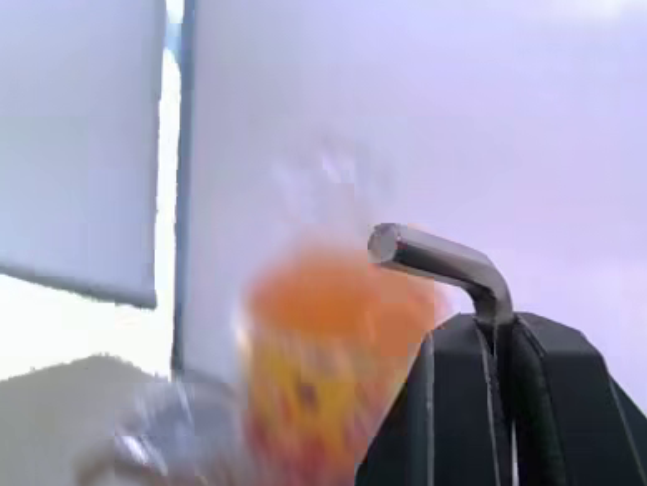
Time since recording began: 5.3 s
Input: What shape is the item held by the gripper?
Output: It is a rod with a bend in it.
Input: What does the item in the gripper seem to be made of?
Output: Shiny metal
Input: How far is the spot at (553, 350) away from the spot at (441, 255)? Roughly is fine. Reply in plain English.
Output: From the spot at (553, 350) to the spot at (441, 255) it is 2 centimetres.
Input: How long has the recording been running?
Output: 5.3 seconds
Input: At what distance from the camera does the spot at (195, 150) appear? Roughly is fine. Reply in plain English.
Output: The spot at (195, 150) is at a depth of 83 centimetres.
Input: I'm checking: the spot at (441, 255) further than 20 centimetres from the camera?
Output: nope
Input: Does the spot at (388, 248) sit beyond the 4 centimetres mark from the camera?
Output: yep
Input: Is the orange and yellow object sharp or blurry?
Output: Blurry
